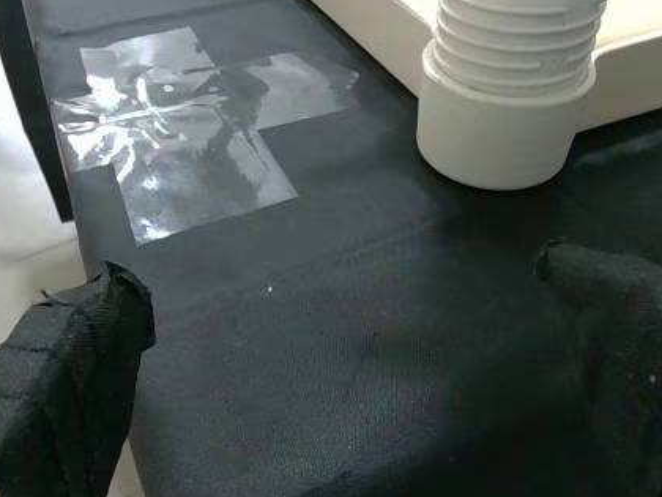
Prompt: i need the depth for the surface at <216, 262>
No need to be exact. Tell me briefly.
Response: The surface at <216, 262> sits 19 centimetres from the camera.

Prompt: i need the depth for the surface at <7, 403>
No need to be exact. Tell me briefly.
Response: The surface at <7, 403> sits 7 centimetres from the camera.

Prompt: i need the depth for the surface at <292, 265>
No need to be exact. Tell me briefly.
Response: The surface at <292, 265> sits 19 centimetres from the camera.

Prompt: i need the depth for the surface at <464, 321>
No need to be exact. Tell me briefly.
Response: The surface at <464, 321> sits 18 centimetres from the camera.

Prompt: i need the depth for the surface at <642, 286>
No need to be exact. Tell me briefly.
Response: The surface at <642, 286> sits 8 centimetres from the camera.

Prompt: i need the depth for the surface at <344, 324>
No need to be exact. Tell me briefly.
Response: The surface at <344, 324> sits 18 centimetres from the camera.

